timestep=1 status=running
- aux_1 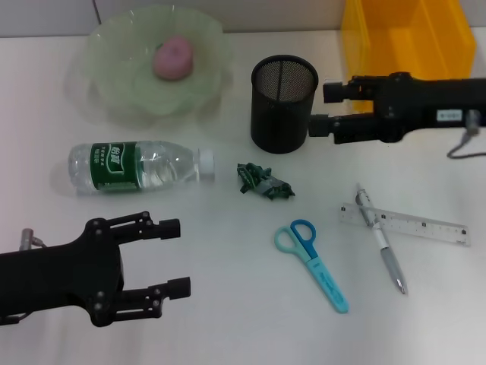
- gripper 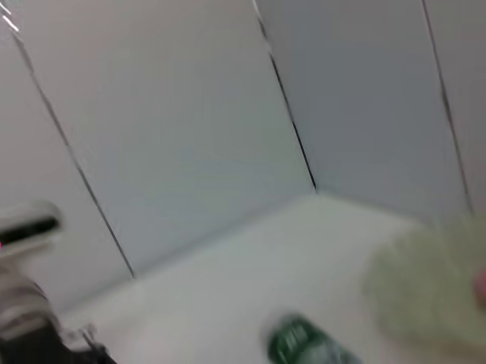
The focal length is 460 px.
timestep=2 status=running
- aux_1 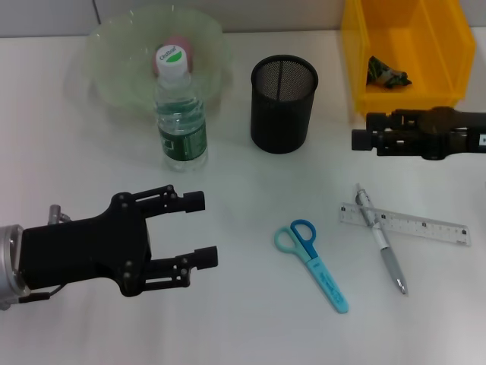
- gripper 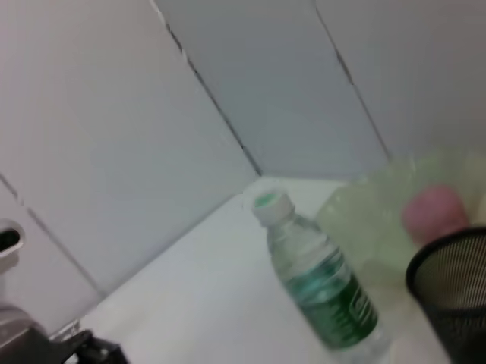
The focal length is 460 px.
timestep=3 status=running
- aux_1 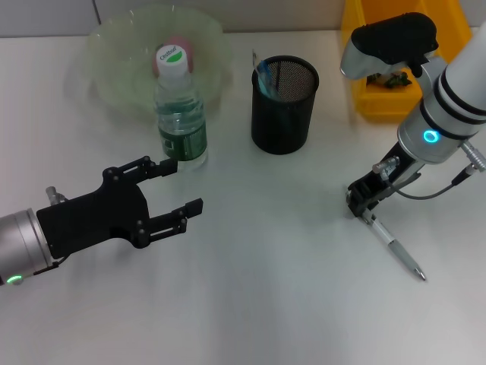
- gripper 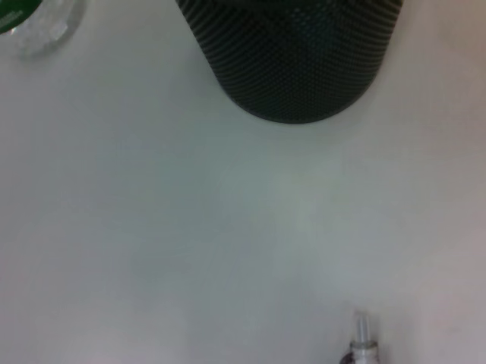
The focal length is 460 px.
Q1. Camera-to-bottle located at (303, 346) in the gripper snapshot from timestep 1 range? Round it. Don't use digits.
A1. Forty-two centimetres.

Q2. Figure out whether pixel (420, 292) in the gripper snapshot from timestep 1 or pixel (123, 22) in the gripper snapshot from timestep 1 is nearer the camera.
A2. Pixel (420, 292) in the gripper snapshot from timestep 1.

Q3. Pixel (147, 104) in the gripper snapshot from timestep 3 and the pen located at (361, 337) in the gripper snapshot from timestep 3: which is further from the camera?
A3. Pixel (147, 104) in the gripper snapshot from timestep 3.

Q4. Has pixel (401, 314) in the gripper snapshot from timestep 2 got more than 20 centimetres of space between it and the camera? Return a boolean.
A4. True

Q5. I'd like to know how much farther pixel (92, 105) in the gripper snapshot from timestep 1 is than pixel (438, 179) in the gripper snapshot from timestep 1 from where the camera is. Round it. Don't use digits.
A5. Seventeen centimetres.

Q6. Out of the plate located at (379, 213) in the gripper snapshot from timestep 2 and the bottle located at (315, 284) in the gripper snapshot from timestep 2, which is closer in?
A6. The bottle.

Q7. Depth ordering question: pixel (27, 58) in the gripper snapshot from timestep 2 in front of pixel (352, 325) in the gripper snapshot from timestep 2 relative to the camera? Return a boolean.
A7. False

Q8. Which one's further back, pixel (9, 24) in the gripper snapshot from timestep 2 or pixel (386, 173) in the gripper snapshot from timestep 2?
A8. Pixel (9, 24) in the gripper snapshot from timestep 2.

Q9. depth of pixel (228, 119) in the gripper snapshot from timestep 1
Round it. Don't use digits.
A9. Eighty-five centimetres.

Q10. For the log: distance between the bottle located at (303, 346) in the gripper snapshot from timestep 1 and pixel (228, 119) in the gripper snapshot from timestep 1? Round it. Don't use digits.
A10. Fifty-two centimetres.

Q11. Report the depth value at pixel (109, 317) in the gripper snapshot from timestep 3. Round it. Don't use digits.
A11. Nineteen centimetres.

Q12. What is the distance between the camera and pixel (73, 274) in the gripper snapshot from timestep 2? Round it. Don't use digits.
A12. Eighty-two centimetres.

